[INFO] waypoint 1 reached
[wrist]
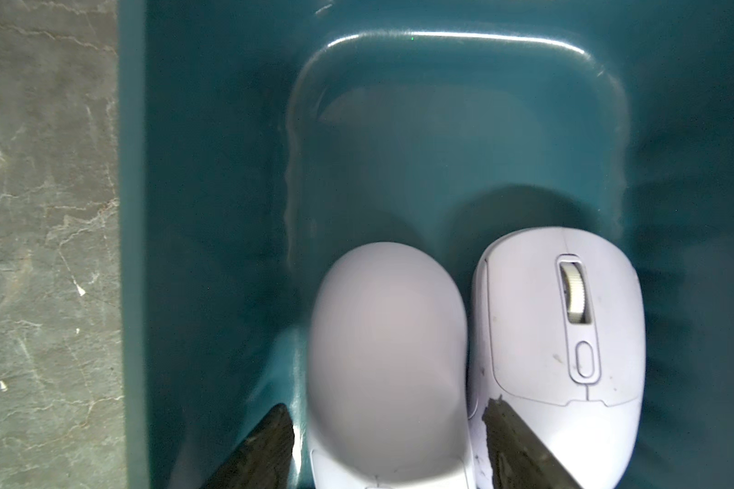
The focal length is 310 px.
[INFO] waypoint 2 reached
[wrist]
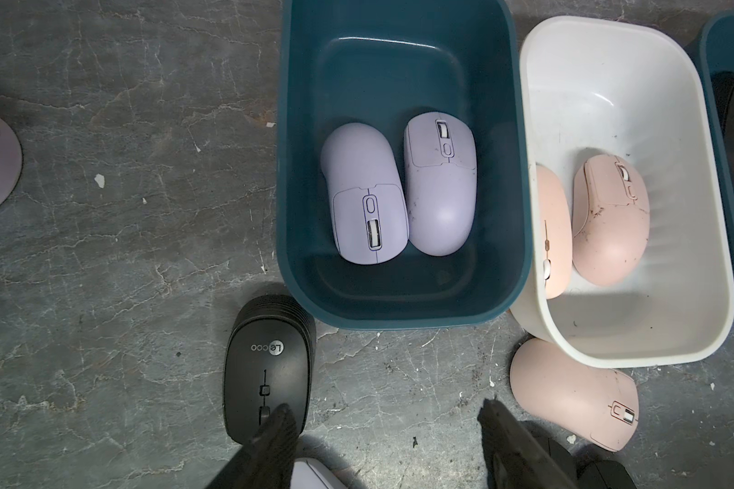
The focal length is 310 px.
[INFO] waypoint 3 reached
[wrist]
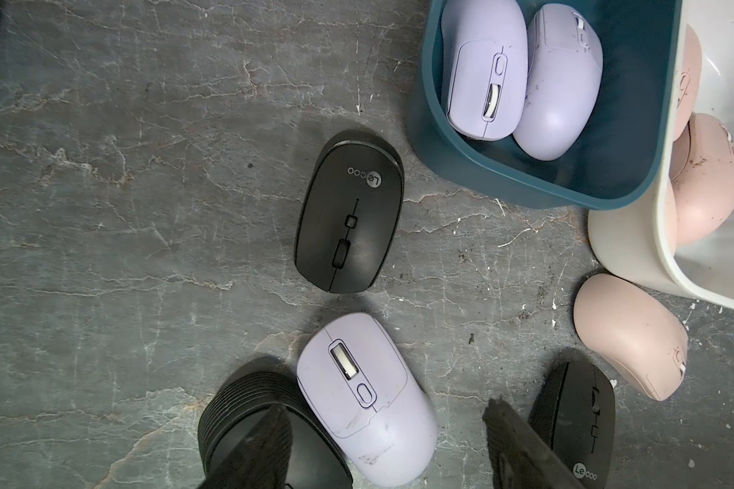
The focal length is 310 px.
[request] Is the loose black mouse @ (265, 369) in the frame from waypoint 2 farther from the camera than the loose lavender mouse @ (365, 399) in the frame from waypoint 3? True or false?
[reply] True
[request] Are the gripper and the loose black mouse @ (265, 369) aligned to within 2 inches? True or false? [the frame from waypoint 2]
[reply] False
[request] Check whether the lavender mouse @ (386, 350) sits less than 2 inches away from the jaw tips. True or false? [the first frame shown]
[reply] True
